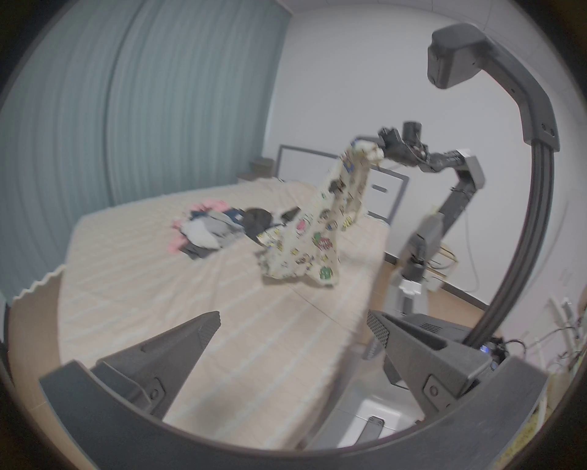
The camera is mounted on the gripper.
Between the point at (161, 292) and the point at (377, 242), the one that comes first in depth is the point at (161, 292).
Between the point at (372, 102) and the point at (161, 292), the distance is 1918mm.
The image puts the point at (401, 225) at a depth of 1290mm.
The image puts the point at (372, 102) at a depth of 1087mm.
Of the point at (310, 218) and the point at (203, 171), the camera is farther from the point at (203, 171).
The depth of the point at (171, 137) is 1019mm.
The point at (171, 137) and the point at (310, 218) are 1473mm apart.
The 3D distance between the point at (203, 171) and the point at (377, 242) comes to 1691mm.
